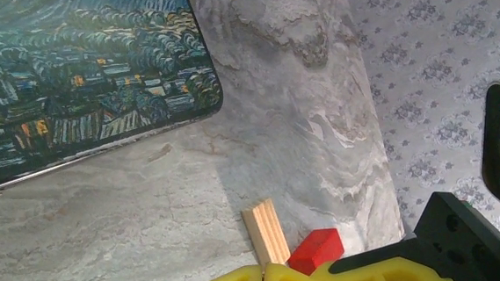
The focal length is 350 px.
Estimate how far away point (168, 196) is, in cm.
24.9
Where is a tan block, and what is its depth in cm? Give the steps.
Pixel: (266, 232)
Edges: (251, 241), (281, 230)
Apparent span = sqrt((281 - 251)^2 + (241 - 230)^2) = 32 px
Real span ≈ 3.0 cm
Distance from the camera = focal length * real span / apparent span = 350 * 3.0 / 32 = 32.8 cm
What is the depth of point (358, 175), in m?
0.505
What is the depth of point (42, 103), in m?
0.116
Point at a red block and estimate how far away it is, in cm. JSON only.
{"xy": [315, 250], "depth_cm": 33.3}
